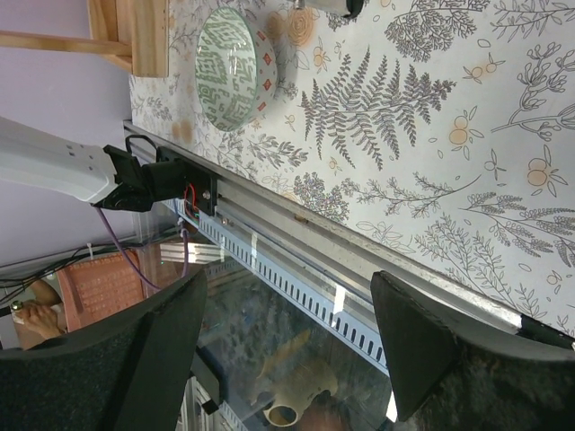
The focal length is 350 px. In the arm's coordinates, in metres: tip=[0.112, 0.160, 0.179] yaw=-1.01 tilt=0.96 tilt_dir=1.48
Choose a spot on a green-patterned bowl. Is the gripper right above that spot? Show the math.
Green-patterned bowl: at (236, 71)
Where the gripper would land: (469, 190)
Gap right in the picture: about -0.274 m
Gap up in the picture: about 0.090 m
Picture right, in the arm's axes = (cos(yaw), sin(yaw)) = (cos(-1.01), sin(-1.01)) = (0.532, -0.847)
Picture up, in the arm's axes = (-sin(yaw), cos(yaw)) = (0.847, 0.532)
Move = gap right * picture right + gap up * picture up = -0.274 * (0.532, -0.847) + 0.090 * (0.847, 0.532) = (-0.070, 0.280) m
Target = tip + move = (0.112, 0.160) + (-0.070, 0.280) = (0.042, 0.440) m
Distance to move = sqrt((-0.070)^2 + 0.280^2) = 0.289 m
Lined up (within 0.02 m)? 0.289 >= 0.02, so no
